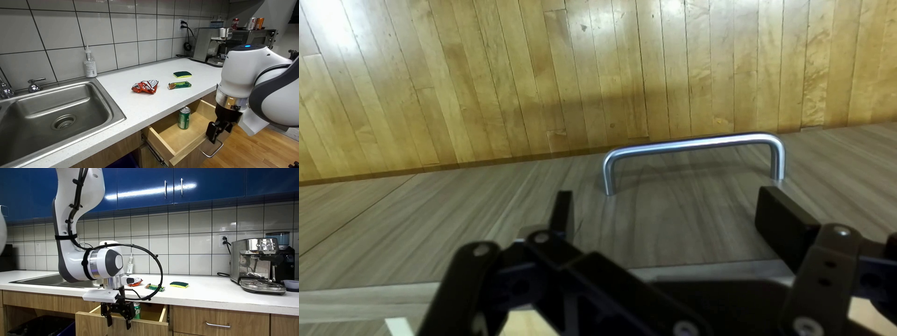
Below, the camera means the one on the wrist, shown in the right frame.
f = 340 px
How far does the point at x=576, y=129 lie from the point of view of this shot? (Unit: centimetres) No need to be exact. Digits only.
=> 96
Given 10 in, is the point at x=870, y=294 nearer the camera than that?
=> yes
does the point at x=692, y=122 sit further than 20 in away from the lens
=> yes
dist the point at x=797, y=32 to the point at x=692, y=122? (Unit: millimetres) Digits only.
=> 328
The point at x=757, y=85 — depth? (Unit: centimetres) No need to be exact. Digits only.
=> 90
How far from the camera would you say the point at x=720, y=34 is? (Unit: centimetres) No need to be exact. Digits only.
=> 86
